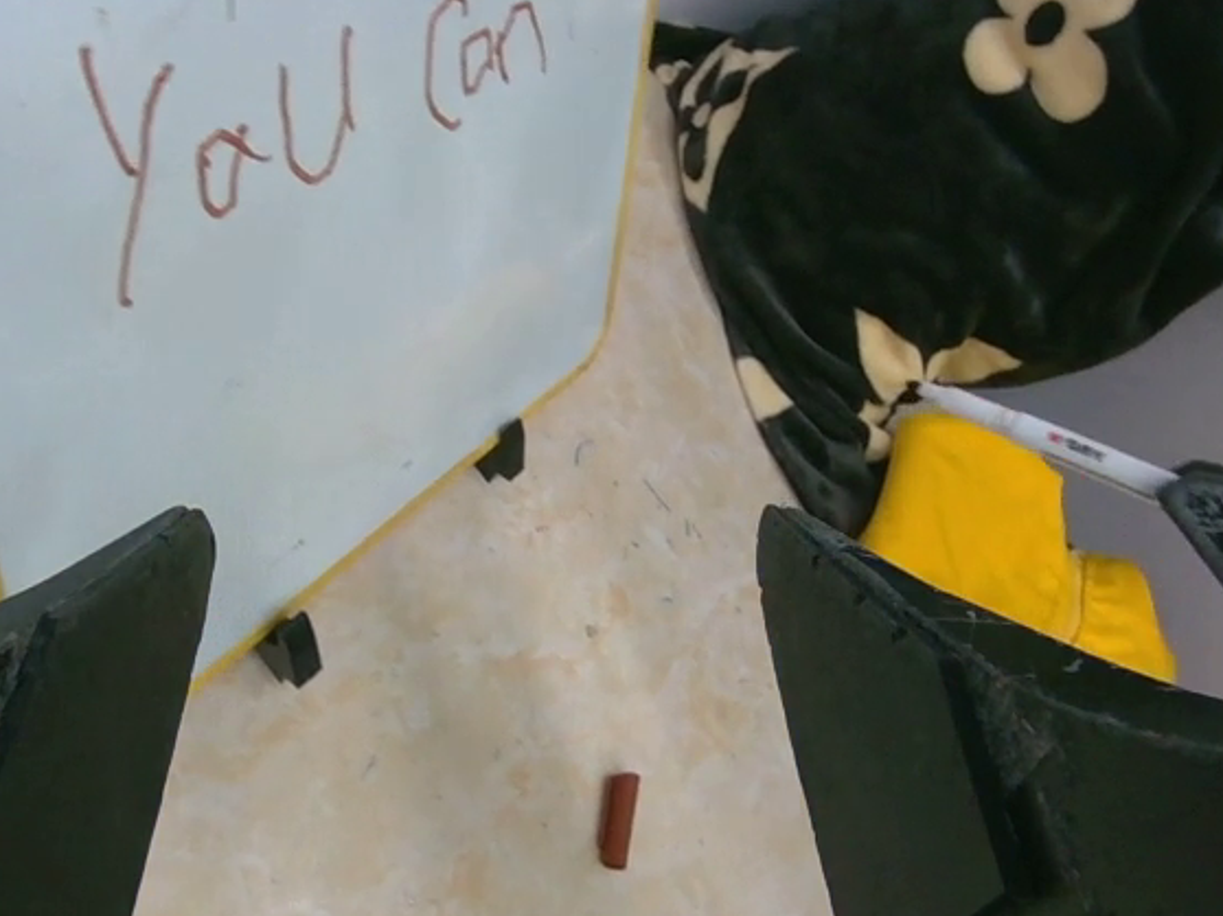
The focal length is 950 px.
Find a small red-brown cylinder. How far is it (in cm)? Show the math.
Pixel: (625, 783)
Edge pixels: (610, 866), (623, 775)
Apparent span = √((623 - 610)² + (866 - 775)²) = 92 px
True span ≈ 3.9 cm
Distance = focal length · true span / apparent span = 950 · 3.9 / 92 = 40.3 cm
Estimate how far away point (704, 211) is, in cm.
68.0
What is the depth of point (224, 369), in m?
0.29
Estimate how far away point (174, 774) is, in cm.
34.3
